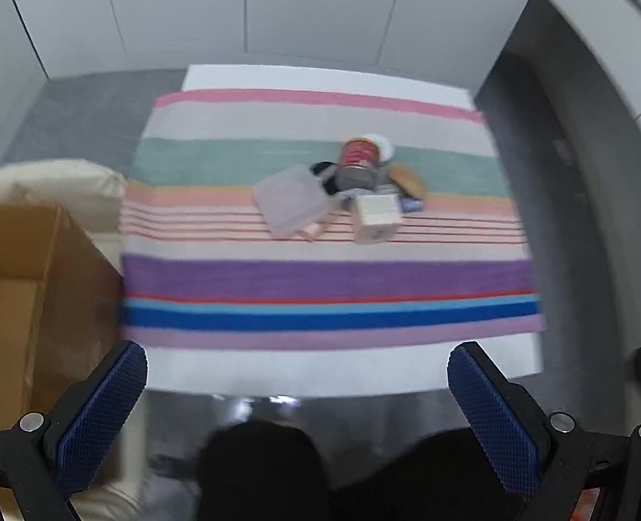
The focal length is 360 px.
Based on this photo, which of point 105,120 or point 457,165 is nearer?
point 457,165

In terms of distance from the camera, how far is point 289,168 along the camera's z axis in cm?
46.2

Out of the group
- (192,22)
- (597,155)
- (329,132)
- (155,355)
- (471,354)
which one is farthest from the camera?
(597,155)

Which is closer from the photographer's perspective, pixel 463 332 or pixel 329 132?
pixel 463 332

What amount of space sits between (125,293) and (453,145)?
0.55 metres

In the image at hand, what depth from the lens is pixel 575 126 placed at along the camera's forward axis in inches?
51.31

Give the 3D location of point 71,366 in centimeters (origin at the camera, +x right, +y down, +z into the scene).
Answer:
(-24.3, 10.9, 28.5)

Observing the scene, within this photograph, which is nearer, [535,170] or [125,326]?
[125,326]

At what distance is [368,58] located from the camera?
1144 millimetres

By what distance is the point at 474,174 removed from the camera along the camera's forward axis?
1.819 feet

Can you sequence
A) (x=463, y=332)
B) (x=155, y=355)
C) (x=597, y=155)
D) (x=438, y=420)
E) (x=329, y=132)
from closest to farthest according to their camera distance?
1. (x=155, y=355)
2. (x=463, y=332)
3. (x=329, y=132)
4. (x=438, y=420)
5. (x=597, y=155)

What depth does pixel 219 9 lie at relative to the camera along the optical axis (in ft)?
3.06

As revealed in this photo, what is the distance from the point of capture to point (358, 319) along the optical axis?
1.433ft

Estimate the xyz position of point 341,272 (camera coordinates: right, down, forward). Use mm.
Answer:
(27, 15, 457)

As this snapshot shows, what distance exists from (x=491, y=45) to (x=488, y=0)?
194 millimetres

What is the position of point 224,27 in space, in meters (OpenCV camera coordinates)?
(-0.313, -0.783, 1.005)

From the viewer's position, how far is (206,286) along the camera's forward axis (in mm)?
423

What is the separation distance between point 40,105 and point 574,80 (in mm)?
2375

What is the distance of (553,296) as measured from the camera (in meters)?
1.02

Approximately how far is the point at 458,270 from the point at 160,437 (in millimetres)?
755

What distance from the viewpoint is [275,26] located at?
3.336 ft

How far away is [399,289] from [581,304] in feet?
3.31

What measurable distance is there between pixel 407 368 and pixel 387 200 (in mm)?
210
